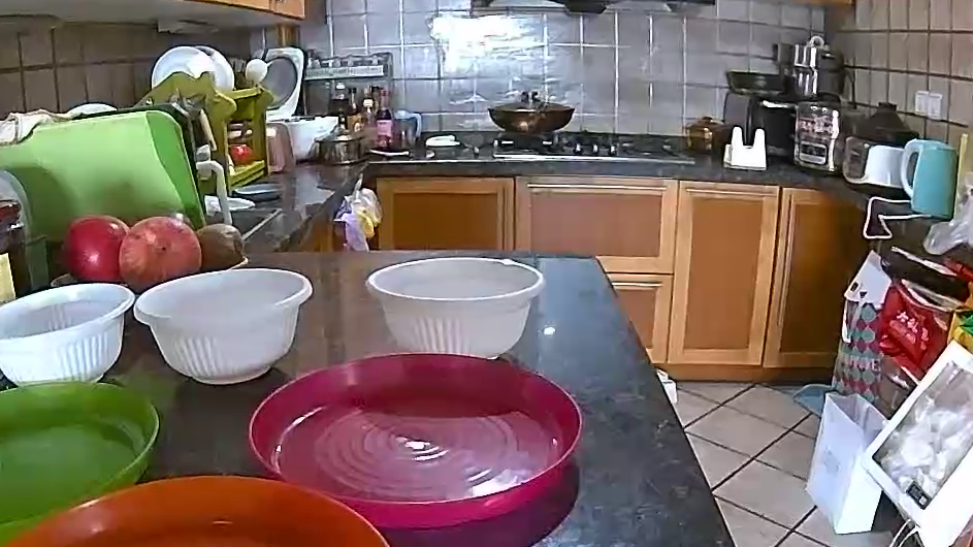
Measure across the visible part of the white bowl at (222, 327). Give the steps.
Physical size ≈ 9.8 cm
Edges: (155, 339), (298, 314)
Apparent size = √((298 − 155)² + (339 − 314)²) = 145 px
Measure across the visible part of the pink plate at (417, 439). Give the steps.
Physical size ≈ 18.2 cm
Edges: (250, 441), (577, 441)
Apparent size = 577 − 250 = 327 px
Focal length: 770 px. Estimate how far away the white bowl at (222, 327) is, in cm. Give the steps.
Depth = focal length × physical size ÷ apparent size = 770 × 9.8 ÷ 145 = 52.0 cm
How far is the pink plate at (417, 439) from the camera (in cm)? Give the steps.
Depth = focal length × physical size ÷ apparent size = 770 × 18.2 ÷ 327 = 42.9 cm
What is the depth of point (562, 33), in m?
2.920
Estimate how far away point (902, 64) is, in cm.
212.9
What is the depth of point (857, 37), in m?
2.433
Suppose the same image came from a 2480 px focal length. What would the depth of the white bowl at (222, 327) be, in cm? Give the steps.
Depth = focal length × physical size ÷ apparent size = 2480 × 9.8 ÷ 145 = 167.6 cm
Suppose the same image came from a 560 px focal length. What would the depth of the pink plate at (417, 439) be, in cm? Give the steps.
Depth = focal length × physical size ÷ apparent size = 560 × 18.2 ÷ 327 = 31.2 cm
